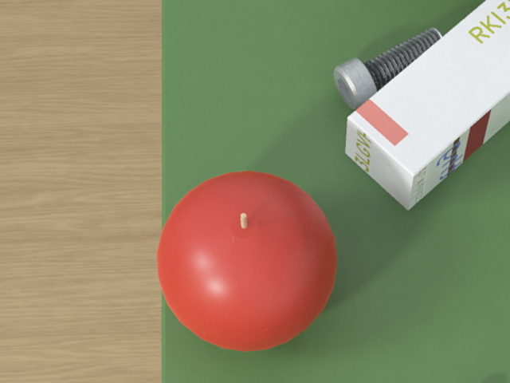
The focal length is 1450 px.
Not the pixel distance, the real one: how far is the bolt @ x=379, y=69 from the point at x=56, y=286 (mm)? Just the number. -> 764
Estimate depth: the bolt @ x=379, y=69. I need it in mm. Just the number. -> 728
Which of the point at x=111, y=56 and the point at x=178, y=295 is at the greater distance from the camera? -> point at x=111, y=56
